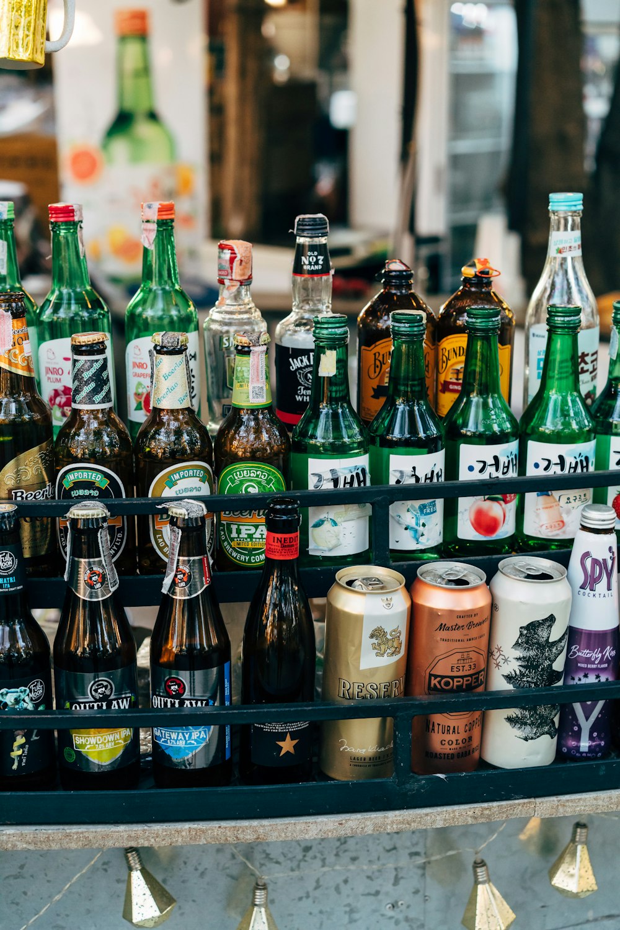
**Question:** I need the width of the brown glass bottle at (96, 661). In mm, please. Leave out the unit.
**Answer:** 63

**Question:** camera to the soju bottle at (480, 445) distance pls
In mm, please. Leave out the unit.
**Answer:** 1184

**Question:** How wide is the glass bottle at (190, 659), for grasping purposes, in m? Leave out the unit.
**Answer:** 0.061

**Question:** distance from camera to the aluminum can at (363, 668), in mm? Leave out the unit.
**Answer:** 1108

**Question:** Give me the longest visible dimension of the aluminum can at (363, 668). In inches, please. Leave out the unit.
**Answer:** 6.6

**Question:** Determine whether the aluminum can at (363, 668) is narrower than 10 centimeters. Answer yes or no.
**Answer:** Yes

